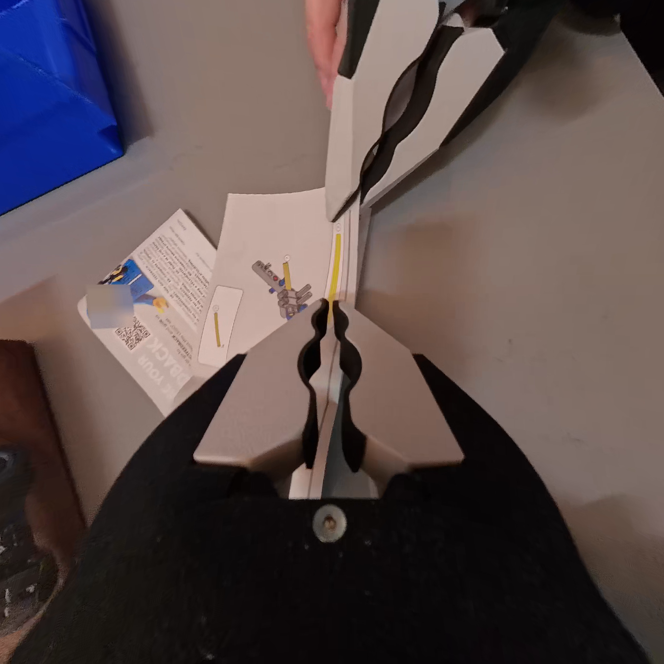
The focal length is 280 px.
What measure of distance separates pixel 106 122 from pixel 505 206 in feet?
0.91

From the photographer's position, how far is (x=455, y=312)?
0.18m

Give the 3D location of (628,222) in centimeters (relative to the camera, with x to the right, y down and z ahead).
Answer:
(18.2, -6.7, 17.1)

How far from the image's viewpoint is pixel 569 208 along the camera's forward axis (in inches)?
6.94

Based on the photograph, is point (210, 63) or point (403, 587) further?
point (210, 63)

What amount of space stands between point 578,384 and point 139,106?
0.38 m

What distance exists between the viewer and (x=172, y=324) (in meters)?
0.20

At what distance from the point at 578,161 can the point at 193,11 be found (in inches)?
12.41

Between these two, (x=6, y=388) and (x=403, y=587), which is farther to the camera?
(x=6, y=388)

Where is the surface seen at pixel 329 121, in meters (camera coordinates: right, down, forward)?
(-0.002, -0.154, 0.204)

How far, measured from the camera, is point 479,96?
13.2 cm

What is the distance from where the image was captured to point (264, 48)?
8.51 inches

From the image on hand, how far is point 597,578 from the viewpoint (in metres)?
0.15

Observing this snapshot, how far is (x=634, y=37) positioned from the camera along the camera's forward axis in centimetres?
18.8

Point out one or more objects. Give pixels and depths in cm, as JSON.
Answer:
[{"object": "white instruction booklet", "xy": [280, 230], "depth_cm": 19.8}, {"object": "grey table", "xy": [521, 323], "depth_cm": 17.4}, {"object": "blue bin", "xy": [43, 100], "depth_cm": 16.7}]

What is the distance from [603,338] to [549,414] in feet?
0.18

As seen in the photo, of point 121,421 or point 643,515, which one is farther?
point 121,421

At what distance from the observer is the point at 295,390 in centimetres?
8.2
